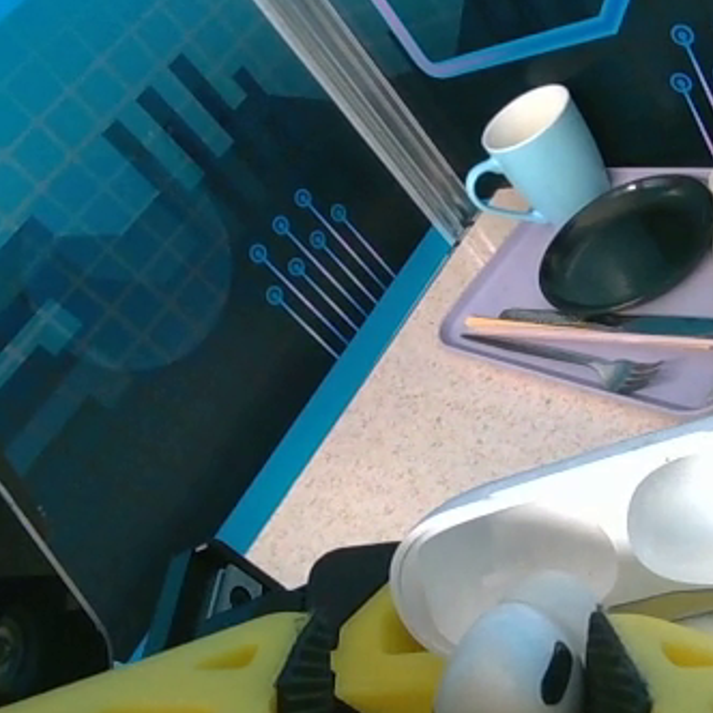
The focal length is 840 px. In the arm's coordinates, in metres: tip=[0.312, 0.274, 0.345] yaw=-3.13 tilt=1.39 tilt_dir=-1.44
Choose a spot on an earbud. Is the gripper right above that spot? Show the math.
Earbud: at (512, 681)
Where the gripper would land: (457, 655)
Offset right in the image ≈ 0.006 m
Offset up in the image ≈ -0.004 m
Image right, in the arm's axes = (cos(yaw), sin(yaw)) = (cos(-3.13), sin(-3.13)) = (-1.000, -0.012)
Image up, in the arm's axes = (-sin(yaw), cos(yaw)) = (0.012, -1.000)
Move = offset right × image right + offset up × image up = 0.006 × (-1.000, -0.012) + (-0.004) × (0.012, -1.000) = (-0.006, 0.004) m
Target = tip + move = (0.312, 0.274) + (-0.006, 0.004) = (0.306, 0.278) m
Distance to move = √((-0.006)² + 0.004²) = 0.007 m
Lined up (within 0.02 m)? 0.007 < 0.02, so yes
